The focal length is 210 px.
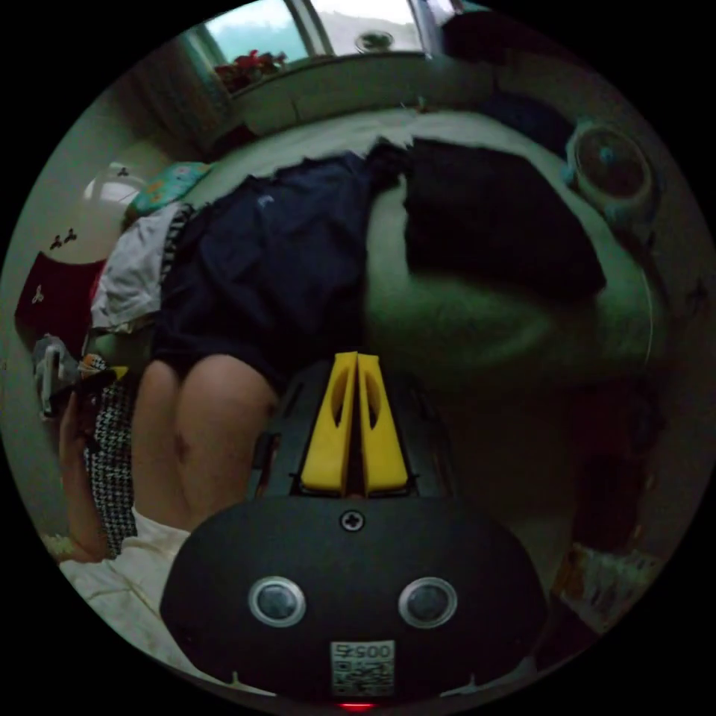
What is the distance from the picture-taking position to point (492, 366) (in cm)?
24.6

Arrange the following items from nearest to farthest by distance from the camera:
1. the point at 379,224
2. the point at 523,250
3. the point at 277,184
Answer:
the point at 523,250 < the point at 379,224 < the point at 277,184

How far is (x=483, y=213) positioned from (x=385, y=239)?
0.496ft

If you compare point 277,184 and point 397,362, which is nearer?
point 397,362

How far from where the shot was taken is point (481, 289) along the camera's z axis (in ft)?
0.773

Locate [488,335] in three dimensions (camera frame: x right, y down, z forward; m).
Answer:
(0.165, -0.036, 0.239)

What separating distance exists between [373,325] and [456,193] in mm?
249

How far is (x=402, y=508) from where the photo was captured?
0.153 feet

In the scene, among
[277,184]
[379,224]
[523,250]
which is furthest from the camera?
[277,184]

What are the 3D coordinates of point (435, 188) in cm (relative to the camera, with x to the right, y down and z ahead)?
(11.7, -27.1, 24.6)

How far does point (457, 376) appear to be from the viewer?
0.257m

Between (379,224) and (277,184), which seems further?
(277,184)

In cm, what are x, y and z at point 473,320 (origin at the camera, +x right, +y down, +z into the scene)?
(14.4, -5.4, 23.9)

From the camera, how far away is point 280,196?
0.361 m

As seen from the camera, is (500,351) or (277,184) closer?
(500,351)

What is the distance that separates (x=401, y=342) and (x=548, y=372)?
231 millimetres

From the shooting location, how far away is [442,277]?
24.3 centimetres

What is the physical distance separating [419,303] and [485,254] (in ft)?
0.381

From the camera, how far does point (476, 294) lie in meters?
0.236

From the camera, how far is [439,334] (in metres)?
0.247

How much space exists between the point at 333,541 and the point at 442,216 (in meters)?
0.326

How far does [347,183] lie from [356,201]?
4.7 cm

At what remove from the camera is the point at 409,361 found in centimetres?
25.8
